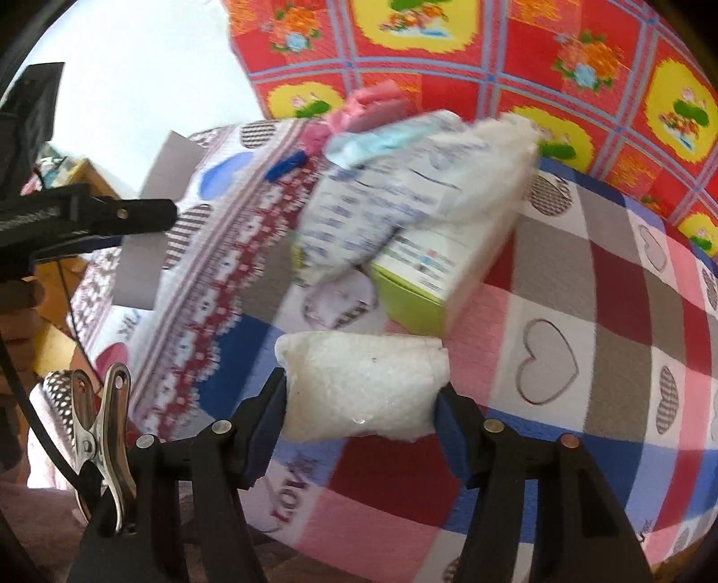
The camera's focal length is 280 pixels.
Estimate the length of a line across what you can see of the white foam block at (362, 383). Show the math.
Physical span ≈ 4.5 cm
Edge pixels: (362, 333), (363, 436)
Span in the image = √((363 - 362)² + (436 - 333)²) = 103 px
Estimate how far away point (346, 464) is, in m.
0.144
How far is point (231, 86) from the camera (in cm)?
27.3
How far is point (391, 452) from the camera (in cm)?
14.4
